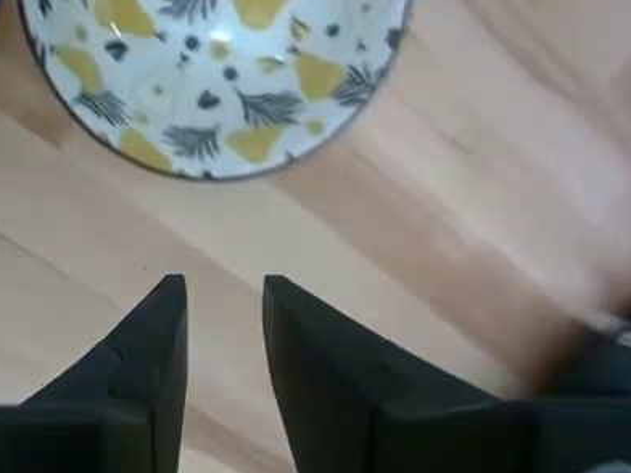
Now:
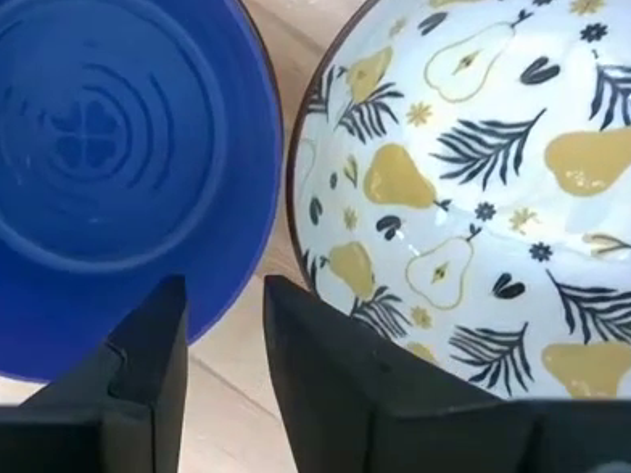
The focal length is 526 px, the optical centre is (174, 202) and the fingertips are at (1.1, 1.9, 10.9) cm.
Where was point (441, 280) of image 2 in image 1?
[159, 96]
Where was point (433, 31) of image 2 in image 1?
out of view
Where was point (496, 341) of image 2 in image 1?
[196, 133]
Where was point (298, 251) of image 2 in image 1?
[28, 33]
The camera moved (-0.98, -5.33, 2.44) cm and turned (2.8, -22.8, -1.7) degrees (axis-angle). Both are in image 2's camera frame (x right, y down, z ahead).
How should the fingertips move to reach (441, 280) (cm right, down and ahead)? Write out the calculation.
Match in image 1: (159, 96)
Lens distortion: small
Corrected for the turn = (159, 96) rotated by (-2.8, 22.8, 1.7) degrees = (380, 119)
Shift in y = 119 - 280 = -161 px
Pixels from centre = 119 - 202 = -83 px
Depth = (focal length * move down - pixels from centre * move ahead) / shift = (526 * (-5.33) - (-83) * 2.44) / (-161) = (-2803.58 - (-202.52)) / (-161) = -2601.06 / (-161) = 16.2 cm
Right of the camera = (x - centre x) * depth / focal length = (441 - 174) * 16.2 / 526 = 8.2 cm
Down from the camera = (y - centre y) * depth / focal length = (280 - 202) * 16.2 / 526 = 2.4 cm
Offset = (right, down, depth) - fingertips = (8.2, 2.4, 16.2) - (1.1, 1.9, 10.9) = (7.1, 0.5, 5.3) cm
If I closed now, would that point be between the fingertips? no
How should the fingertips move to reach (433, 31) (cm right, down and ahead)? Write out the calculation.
Match in image 1: out of view, so can't triangulate
Depth: about 14.0 cm
Right of the camera = (x - centre x) * depth / focal length = (433 - 174) * 14.0 / 526 = 6.9 cm
Down from the camera = (y - centre y) * depth / focal length = (31 - 202) * 14.0 / 526 = -4.6 cm
Offset = (right, down, depth) - fingertips = (6.9, -4.6, 14.0) - (1.1, 1.9, 10.9) = (5.8, -6.5, 3.1) cm
If I closed now, would that point be between the fingertips? no
